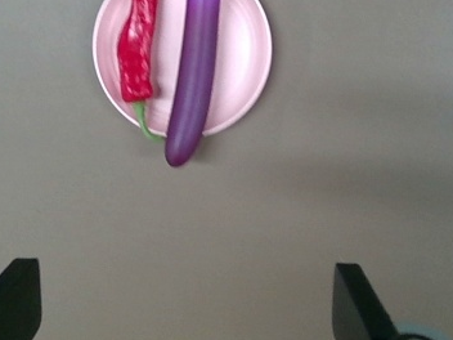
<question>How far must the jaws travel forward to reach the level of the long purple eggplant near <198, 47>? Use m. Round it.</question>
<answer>0.36 m.</answer>
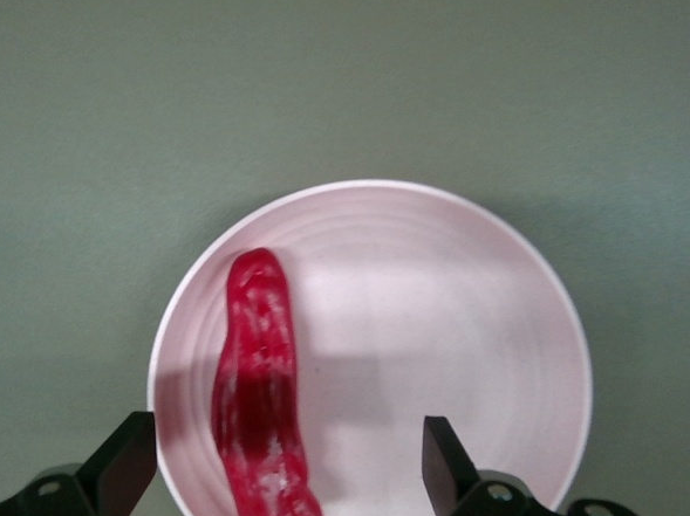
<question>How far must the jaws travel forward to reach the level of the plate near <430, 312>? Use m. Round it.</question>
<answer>0.06 m.</answer>
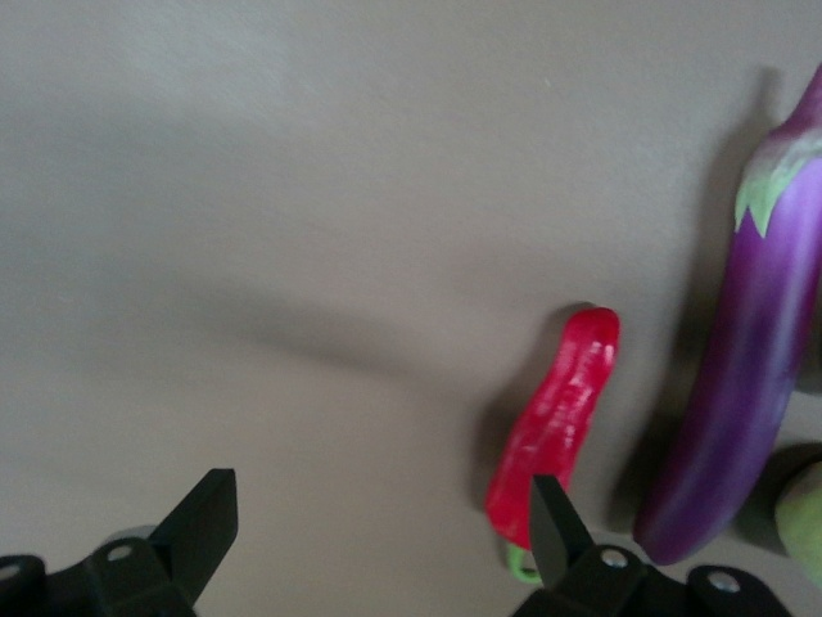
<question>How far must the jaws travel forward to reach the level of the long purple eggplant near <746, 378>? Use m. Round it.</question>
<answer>0.07 m.</answer>
